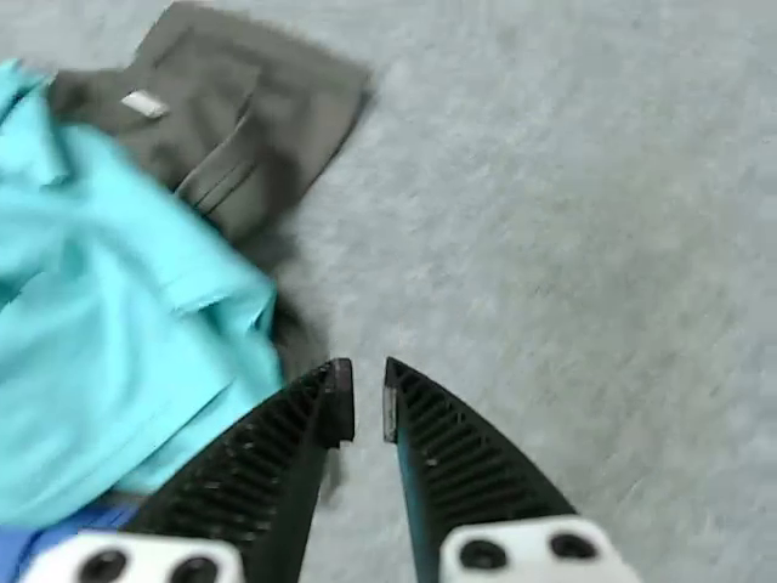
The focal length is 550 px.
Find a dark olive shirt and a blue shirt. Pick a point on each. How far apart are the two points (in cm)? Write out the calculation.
Dark olive shirt: pixel (232, 109), depth ≈ 30.2 cm
Blue shirt: pixel (49, 535), depth ≈ 25.0 cm
Offset in the image plane ≈ 22.0 cm
Depth offset = 30.2 − 25.0 = 5.2 cm
Straight-line distance = √(offset in the image plane² + depth offset²) = √(22.0² + 5.2²) = 22.6 cm
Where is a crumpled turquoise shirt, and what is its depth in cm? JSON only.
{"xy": [111, 329], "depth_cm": 25.9}
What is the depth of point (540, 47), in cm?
31.2
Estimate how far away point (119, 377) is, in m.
0.255
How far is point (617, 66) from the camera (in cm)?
31.3
